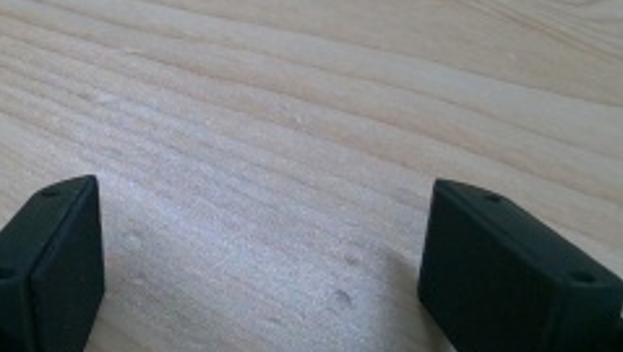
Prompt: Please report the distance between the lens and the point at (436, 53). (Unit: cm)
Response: 14.5

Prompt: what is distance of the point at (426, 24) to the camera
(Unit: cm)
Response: 15.0

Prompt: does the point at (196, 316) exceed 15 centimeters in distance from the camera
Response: no

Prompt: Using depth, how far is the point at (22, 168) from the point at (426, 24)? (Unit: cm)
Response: 10.3

